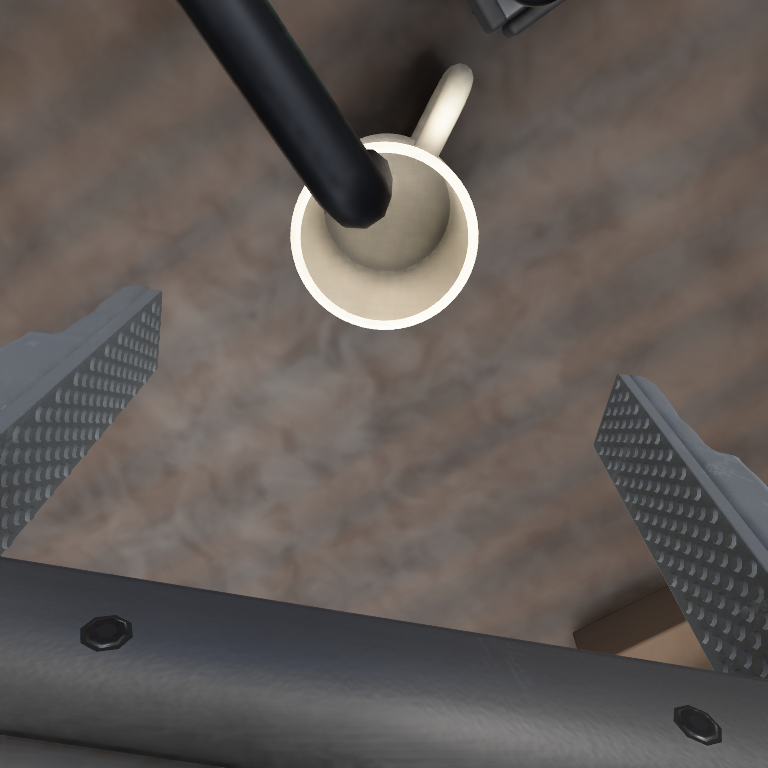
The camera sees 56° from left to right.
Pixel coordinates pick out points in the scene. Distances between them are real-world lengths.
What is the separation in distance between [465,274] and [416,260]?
0.277 feet

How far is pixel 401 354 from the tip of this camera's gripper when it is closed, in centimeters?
19.7

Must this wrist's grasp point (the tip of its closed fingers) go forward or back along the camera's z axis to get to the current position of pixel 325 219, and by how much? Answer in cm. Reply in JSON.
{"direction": "forward", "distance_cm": 16.2}

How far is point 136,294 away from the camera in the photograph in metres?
0.191

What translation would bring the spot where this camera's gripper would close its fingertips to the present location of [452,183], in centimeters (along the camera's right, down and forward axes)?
(2.6, -7.5, 7.6)

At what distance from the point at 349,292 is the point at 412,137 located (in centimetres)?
8.0

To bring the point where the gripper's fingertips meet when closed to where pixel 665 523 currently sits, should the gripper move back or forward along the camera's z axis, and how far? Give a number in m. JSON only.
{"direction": "back", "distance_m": 0.047}

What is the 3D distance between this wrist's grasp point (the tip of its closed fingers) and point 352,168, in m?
0.067

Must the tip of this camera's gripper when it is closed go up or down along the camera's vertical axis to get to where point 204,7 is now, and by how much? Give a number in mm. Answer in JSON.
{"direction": "up", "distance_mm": 71}

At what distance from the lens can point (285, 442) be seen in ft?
1.400

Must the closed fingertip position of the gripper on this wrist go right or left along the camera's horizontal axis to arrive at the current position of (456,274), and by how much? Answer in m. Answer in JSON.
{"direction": "right", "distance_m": 0.030}

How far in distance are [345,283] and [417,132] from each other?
0.078 meters

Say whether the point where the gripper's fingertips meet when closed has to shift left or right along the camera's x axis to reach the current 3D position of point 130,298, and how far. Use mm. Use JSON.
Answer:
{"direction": "left", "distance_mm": 66}

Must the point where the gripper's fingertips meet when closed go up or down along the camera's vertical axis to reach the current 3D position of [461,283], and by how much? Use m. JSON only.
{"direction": "up", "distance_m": 0.038}

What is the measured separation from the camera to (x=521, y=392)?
412 millimetres

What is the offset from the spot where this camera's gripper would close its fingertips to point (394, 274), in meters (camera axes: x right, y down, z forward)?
(0.005, -0.052, 0.165)

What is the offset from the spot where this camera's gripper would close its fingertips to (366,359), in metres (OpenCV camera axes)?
(-0.010, -0.010, 0.198)

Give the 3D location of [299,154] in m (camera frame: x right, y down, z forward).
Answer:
(-0.018, -0.050, 0.157)

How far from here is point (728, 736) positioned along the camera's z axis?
7.2 centimetres

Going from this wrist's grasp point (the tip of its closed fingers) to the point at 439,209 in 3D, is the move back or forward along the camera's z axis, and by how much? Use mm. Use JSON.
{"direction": "forward", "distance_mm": 160}
